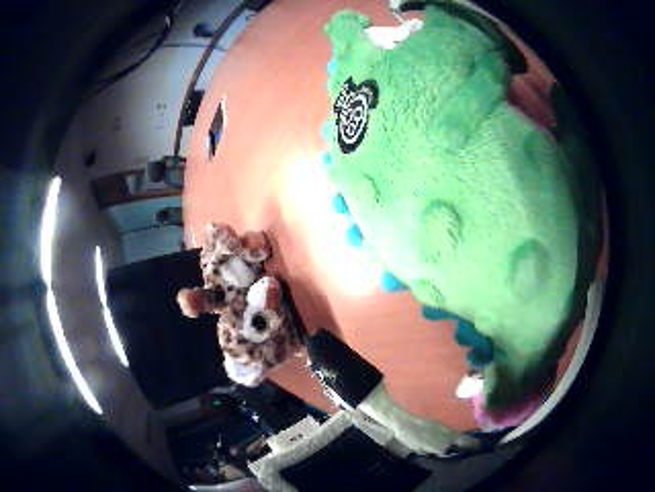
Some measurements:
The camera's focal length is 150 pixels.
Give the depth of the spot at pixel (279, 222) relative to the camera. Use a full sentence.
From where the picture was taken, the spot at pixel (279, 222) is about 6.2 in away.

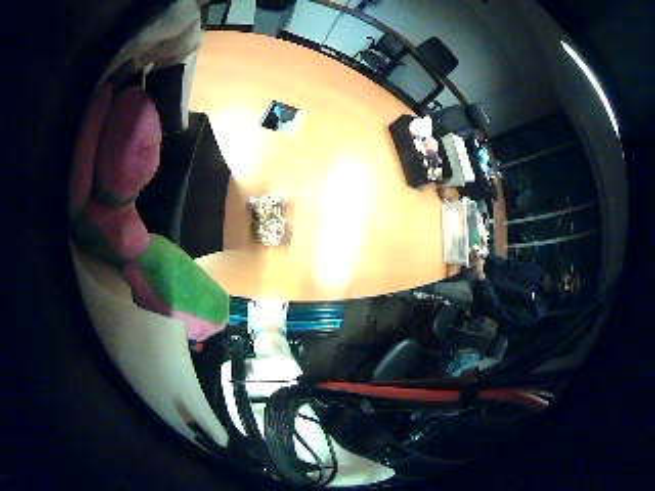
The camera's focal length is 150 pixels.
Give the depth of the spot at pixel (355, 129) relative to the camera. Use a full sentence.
From where the picture was taken, the spot at pixel (355, 129) is about 28.1 in away.

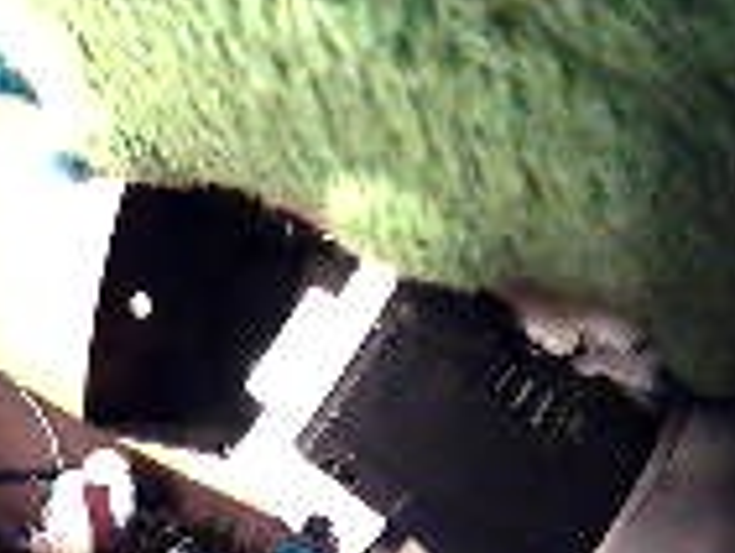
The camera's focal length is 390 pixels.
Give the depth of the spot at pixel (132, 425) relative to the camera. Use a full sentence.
From where the picture was taken, the spot at pixel (132, 425) is about 12.3 in away.

